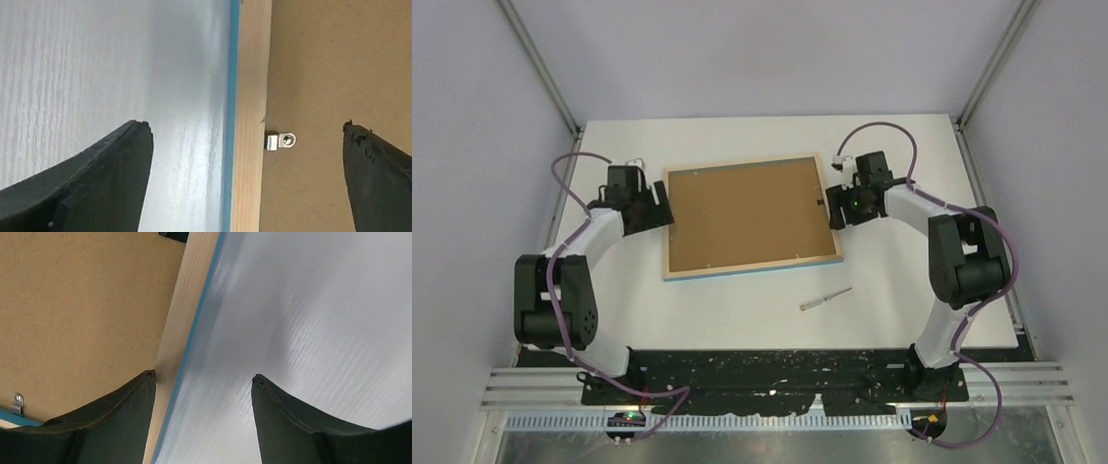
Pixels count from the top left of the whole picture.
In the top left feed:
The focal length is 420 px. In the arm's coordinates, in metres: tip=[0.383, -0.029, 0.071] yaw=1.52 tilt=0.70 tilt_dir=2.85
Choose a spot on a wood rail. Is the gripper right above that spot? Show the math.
Wood rail: pixel (253, 38)
Spot straight below the gripper: (224, 98)
Offset right in the image ≈ 0.014 m
Offset up in the image ≈ 0.029 m
Image right, in the arm's axes = (cos(yaw), sin(yaw)) = (cos(1.52), sin(1.52)) = (0.051, 0.999)
Image up, in the arm's axes = (-sin(yaw), cos(yaw)) = (-0.999, 0.051)
Move = offset right × image right + offset up × image up = 0.014 × (0.051, 0.999) + 0.029 × (-0.999, 0.051) = (-0.028, 0.015) m
Goal = tip + move = (0.383, -0.029) + (-0.028, 0.015) = (0.355, -0.014) m
Length of the move = √((-0.028)² + 0.015²) = 0.032 m
Lined up (within 0.02 m)? 0.032 ≥ 0.02, so no
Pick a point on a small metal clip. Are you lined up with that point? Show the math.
Small metal clip: pixel (282, 140)
Spot straight below the gripper: (224, 98)
Offset right in the image ≈ 0.029 m
Offset up in the image ≈ -0.024 m
Image right, in the arm's axes = (cos(yaw), sin(yaw)) = (cos(1.52), sin(1.52)) = (0.051, 0.999)
Image up, in the arm's axes = (-sin(yaw), cos(yaw)) = (-0.999, 0.051)
Move = offset right × image right + offset up × image up = 0.029 × (0.051, 0.999) + (-0.024) × (-0.999, 0.051) = (0.025, 0.028) m
Goal = tip + move = (0.383, -0.029) + (0.025, 0.028) = (0.408, -0.001) m
Length of the move = √(0.025² + 0.028²) = 0.038 m
Lined up (within 0.02 m)? 0.038 ≥ 0.02, so no
